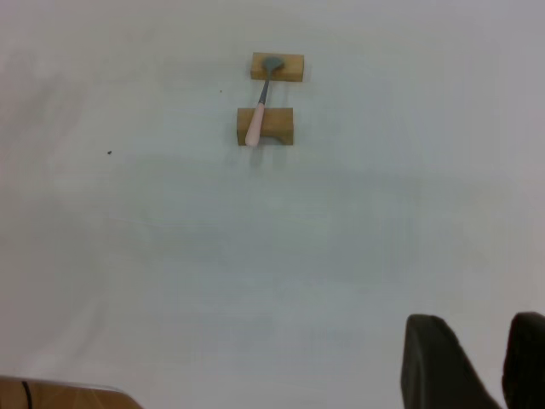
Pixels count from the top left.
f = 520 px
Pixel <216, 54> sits 637 millimeters from the camera.
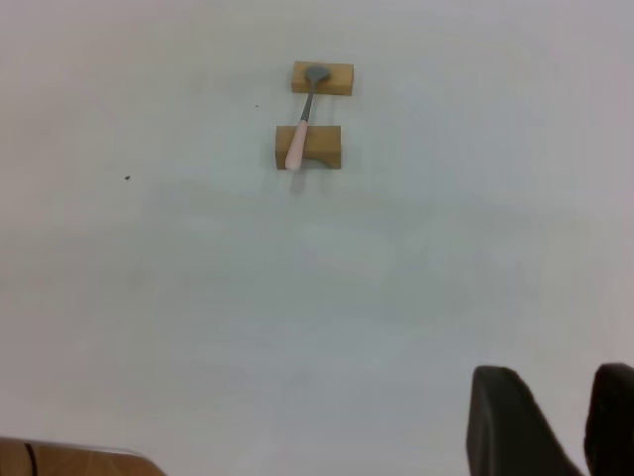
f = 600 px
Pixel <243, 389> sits 473 millimeters from the camera.
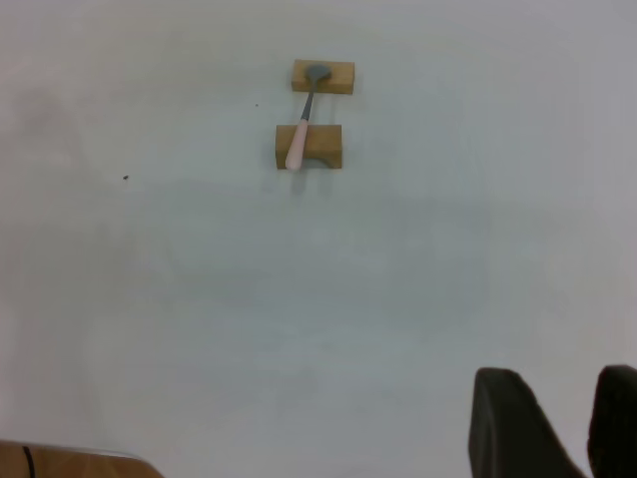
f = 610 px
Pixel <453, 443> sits 454 millimeters from the camera.
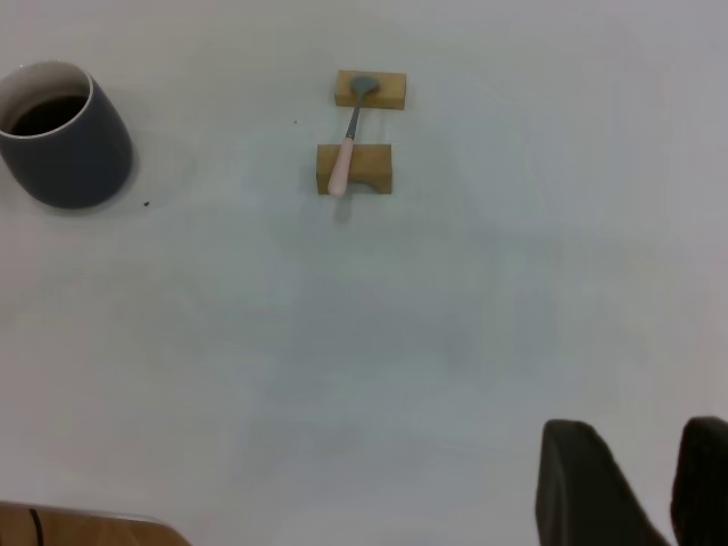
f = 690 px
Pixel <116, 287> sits 531 millimeters from the camera.
